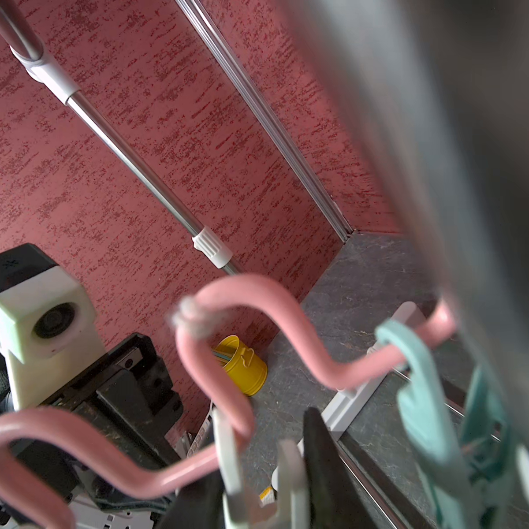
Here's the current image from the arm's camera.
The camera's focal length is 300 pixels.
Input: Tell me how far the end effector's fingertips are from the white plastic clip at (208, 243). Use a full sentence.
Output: The distance from the fingertips to the white plastic clip at (208, 243) is 299 mm.
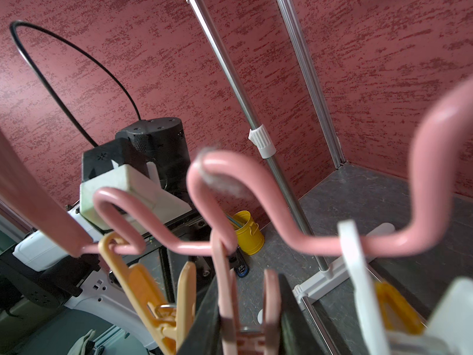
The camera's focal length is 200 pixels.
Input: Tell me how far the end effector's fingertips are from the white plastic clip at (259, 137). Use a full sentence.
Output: The distance from the fingertips to the white plastic clip at (259, 137) is 255 mm.
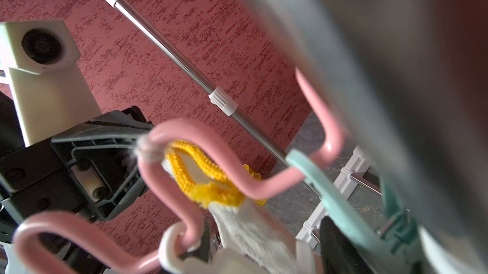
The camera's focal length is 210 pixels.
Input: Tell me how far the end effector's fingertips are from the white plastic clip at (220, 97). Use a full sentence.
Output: The distance from the fingertips to the white plastic clip at (220, 97) is 299 mm.
